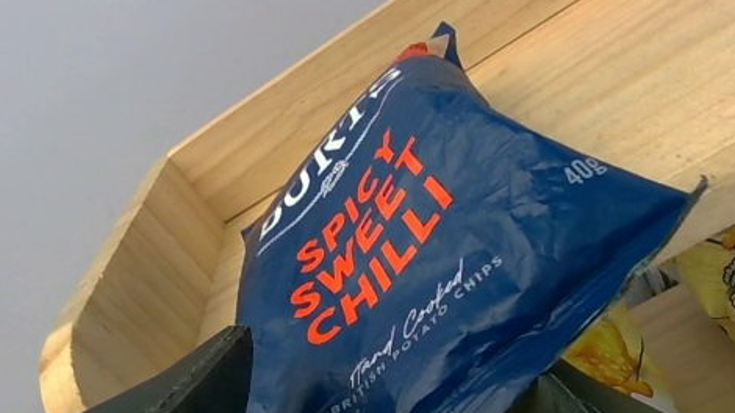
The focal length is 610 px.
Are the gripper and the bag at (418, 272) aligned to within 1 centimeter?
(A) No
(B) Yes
A
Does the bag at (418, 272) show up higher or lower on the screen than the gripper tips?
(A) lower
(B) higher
B
